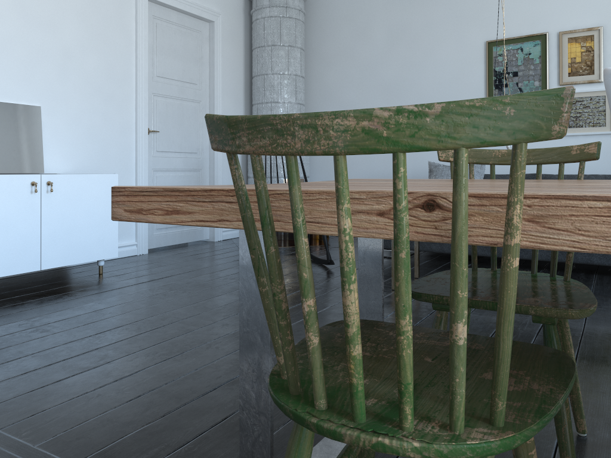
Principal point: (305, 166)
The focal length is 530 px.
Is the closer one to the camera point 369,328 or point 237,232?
point 369,328

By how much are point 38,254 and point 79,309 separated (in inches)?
27.7

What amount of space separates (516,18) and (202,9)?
3.13 metres

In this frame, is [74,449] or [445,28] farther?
[445,28]

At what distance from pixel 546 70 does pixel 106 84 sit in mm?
3969

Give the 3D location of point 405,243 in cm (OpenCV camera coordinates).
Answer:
(11, 8, 57)

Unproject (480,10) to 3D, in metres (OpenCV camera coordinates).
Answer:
(1.74, -1.56, 5.24)

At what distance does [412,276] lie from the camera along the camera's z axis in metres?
3.71

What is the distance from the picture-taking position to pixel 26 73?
152 inches

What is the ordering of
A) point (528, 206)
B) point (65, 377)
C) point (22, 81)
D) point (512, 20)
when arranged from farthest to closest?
point (512, 20) → point (22, 81) → point (65, 377) → point (528, 206)

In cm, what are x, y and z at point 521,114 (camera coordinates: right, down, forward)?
(21, -5, 52)

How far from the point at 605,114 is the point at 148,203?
15.8 ft

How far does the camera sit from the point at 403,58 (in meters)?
5.65

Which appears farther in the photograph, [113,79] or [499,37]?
[499,37]

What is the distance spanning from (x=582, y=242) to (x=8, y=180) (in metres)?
3.35

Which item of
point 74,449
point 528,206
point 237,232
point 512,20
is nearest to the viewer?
point 528,206

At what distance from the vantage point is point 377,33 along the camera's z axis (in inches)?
228

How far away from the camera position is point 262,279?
0.74m

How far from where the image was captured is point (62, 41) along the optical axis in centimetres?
411

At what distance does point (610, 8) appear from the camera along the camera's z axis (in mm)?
4662

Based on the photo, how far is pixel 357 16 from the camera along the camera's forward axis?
5.93 meters

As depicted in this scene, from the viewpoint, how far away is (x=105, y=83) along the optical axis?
175 inches

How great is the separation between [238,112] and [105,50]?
1.84 metres
